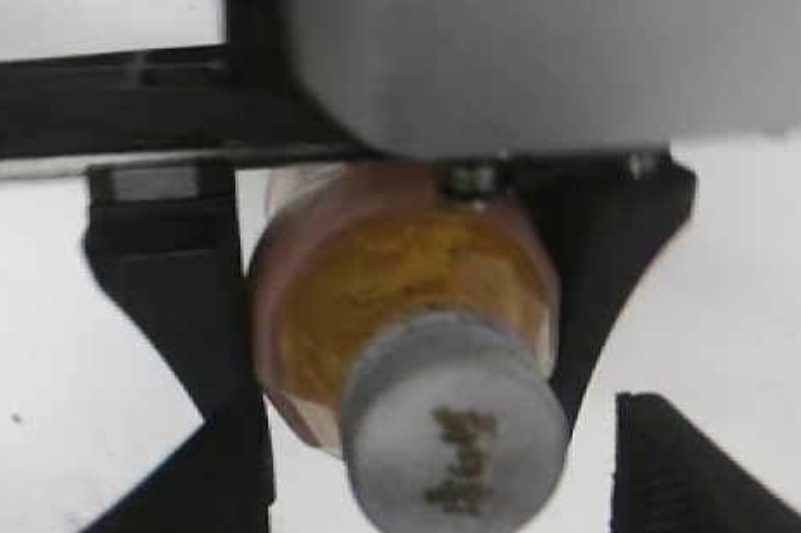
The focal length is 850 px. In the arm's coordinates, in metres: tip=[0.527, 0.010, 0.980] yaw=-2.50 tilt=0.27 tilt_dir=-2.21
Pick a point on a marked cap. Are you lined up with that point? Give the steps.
Marked cap: at (454, 452)
Where the gripper would land: (447, 464)
Error right in the image: about -0.002 m
Error up in the image: about 0.006 m
Image right, in the arm's axes = (cos(yaw), sin(yaw)) = (cos(-2.50), sin(-2.50)) = (-0.801, -0.598)
Image up, in the arm's axes = (-sin(yaw), cos(yaw)) = (0.598, -0.801)
Move = error right * image right + error up * image up = -0.002 * (-0.801, -0.598) + 0.006 * (0.598, -0.801) = (0.005, -0.004) m
New position = tip + move = (0.527, 0.010) + (0.005, -0.004) = (0.532, 0.006) m
Length of the move = sqrt(0.005^2 + (-0.004)^2) = 0.006 m
Lined up (within 0.02 m)? 0.006 < 0.02, so yes
